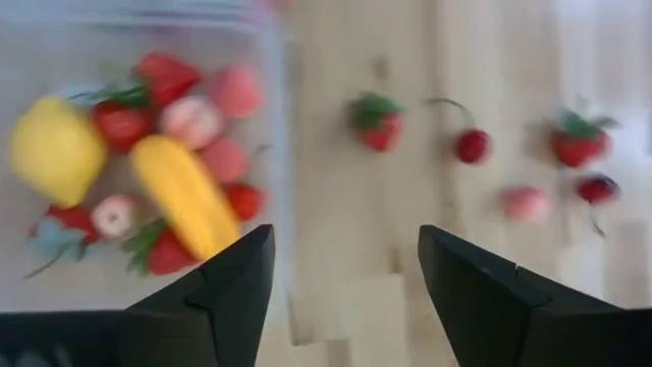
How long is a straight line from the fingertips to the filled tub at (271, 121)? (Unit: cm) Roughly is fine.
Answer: 15
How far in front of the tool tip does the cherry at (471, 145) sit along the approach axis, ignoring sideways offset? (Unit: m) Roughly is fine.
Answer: 0.13
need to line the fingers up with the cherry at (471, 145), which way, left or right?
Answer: right
